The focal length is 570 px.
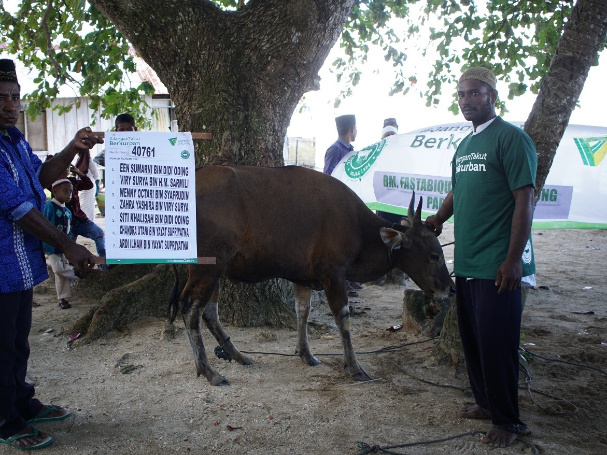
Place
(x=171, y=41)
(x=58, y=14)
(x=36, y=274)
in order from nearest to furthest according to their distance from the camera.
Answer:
(x=36, y=274)
(x=171, y=41)
(x=58, y=14)

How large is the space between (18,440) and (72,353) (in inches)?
76.2

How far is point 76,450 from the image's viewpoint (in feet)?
10.8

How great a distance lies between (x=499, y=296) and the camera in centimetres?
333

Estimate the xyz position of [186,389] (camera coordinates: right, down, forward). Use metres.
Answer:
(-0.88, 1.21, 4.26)

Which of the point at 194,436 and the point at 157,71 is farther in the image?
the point at 157,71

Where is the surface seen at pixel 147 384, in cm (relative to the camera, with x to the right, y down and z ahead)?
(-120, 120, 436)

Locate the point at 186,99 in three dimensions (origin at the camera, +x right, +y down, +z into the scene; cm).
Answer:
(-115, -126, 564)

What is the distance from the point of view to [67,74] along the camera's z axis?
757 centimetres

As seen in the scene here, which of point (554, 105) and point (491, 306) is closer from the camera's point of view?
point (491, 306)

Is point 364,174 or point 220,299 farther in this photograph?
point 364,174

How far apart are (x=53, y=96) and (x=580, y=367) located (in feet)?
23.2

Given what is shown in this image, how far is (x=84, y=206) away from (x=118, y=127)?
5.29 ft

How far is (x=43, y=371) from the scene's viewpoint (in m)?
4.72

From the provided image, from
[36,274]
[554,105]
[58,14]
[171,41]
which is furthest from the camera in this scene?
[58,14]

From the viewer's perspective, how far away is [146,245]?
11.6 ft

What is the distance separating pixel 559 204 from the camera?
24.1 feet

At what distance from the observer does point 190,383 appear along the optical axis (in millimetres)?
4381

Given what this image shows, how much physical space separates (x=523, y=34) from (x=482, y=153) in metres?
5.15

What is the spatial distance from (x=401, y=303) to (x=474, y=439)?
11.9 feet

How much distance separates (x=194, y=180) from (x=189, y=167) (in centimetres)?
9

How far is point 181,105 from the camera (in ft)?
18.7

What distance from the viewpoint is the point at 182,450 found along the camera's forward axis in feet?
10.9
